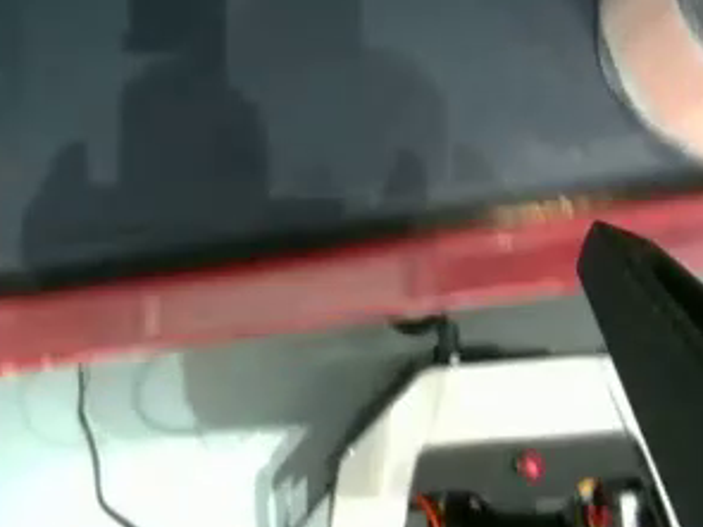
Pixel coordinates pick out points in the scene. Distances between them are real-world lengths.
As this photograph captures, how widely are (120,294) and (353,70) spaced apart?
0.297 feet

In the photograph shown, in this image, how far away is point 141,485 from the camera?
1.041m

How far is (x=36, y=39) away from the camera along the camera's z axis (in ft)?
0.708

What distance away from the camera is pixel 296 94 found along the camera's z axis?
22.3cm

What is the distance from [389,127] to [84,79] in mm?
87

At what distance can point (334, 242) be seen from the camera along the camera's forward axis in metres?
0.219

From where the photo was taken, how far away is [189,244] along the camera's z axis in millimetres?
215

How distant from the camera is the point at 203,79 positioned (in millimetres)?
220

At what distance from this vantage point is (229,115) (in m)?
0.220

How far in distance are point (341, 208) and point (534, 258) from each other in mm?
58

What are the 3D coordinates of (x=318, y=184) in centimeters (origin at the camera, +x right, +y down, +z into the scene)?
(-1.0, -2.1, 22.1)

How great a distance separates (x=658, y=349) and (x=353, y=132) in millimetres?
126

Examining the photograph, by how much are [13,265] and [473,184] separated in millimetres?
129

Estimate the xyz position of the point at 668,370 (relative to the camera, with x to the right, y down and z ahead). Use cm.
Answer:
(4.1, 1.4, 11.2)

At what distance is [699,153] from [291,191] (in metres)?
0.107

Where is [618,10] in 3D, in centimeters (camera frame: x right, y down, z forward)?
(6.5, -6.2, 21.0)

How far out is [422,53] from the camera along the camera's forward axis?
0.228m

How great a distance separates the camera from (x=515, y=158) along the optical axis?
0.749 ft
